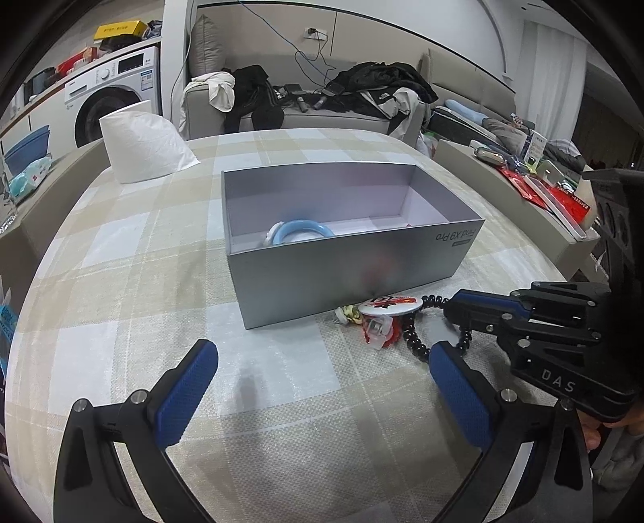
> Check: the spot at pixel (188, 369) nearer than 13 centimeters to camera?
Yes
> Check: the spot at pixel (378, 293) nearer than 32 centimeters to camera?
Yes
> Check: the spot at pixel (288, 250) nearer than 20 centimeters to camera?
Yes
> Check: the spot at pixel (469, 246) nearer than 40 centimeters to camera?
Yes
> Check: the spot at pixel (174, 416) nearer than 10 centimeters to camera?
Yes
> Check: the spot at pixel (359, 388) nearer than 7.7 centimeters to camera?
No
